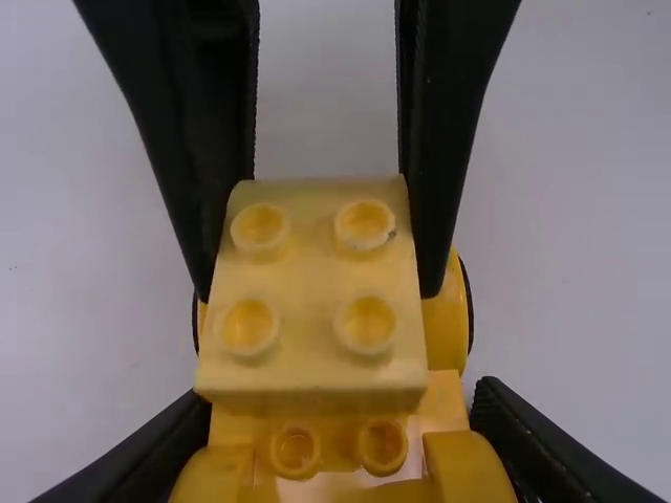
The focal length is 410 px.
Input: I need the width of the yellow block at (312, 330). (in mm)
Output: 35
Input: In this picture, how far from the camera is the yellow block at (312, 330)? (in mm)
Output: 66
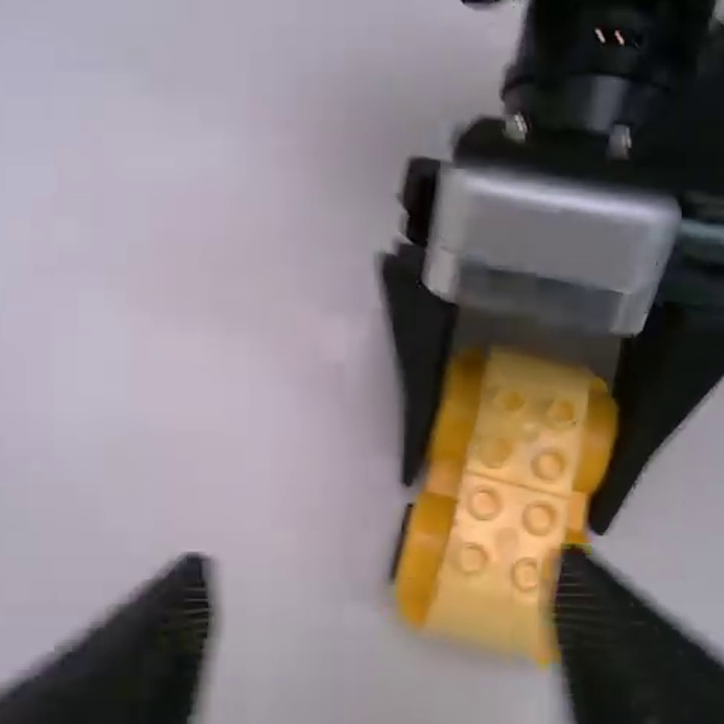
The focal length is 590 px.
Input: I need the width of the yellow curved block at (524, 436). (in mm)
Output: 50
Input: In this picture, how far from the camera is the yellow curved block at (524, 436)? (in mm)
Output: 178
